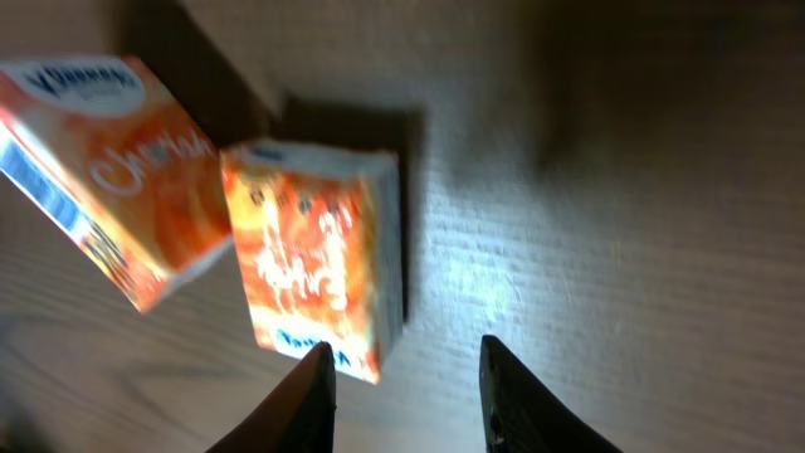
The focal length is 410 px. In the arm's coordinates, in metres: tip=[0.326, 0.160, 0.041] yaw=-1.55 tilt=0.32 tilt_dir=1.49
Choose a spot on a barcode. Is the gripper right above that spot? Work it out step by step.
Barcode: at (66, 219)
Where the gripper would land: (446, 270)
Gap right in the picture ≈ -0.097 m
Gap up in the picture ≈ 0.026 m
Picture right, in the arm's axes = (cos(yaw), sin(yaw)) = (cos(-1.55), sin(-1.55)) = (0.021, -1.000)
Picture up, in the arm's axes = (-sin(yaw), cos(yaw)) = (1.000, 0.021)
Move = gap right * picture right + gap up * picture up = -0.097 * (0.021, -1.000) + 0.026 * (1.000, 0.021) = (0.024, 0.098) m
New position = tip + move = (0.326, 0.160) + (0.024, 0.098) = (0.350, 0.258) m
Length of the move = sqrt(0.024^2 + 0.098^2) = 0.101 m
Lined up (within 0.02 m)? 0.101 >= 0.02, so no
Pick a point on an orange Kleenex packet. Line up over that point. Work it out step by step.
Orange Kleenex packet: at (110, 156)
Where the gripper would land: (446, 270)
Gap right in the picture ≈ -0.090 m
Gap up in the picture ≈ 0.042 m
Picture right, in the arm's axes = (cos(yaw), sin(yaw)) = (cos(-1.55), sin(-1.55)) = (0.021, -1.000)
Picture up, in the arm's axes = (-sin(yaw), cos(yaw)) = (1.000, 0.021)
Move = gap right * picture right + gap up * picture up = -0.090 * (0.021, -1.000) + 0.042 * (1.000, 0.021) = (0.040, 0.091) m
New position = tip + move = (0.326, 0.160) + (0.040, 0.091) = (0.366, 0.251) m
Length of the move = sqrt(0.040^2 + 0.091^2) = 0.099 m
Already lined up (within 0.02 m)? 0.099 >= 0.02, so no
